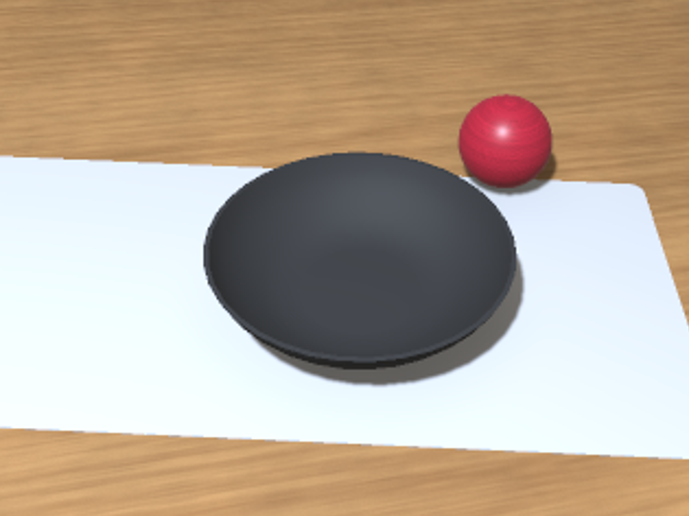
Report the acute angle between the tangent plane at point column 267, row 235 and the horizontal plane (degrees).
38°
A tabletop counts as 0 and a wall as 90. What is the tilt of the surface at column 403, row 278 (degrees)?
0°
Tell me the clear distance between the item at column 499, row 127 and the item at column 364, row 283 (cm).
3.3 cm
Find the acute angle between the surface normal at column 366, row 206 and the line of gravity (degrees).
37°
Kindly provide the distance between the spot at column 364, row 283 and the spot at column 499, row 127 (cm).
14.3 cm
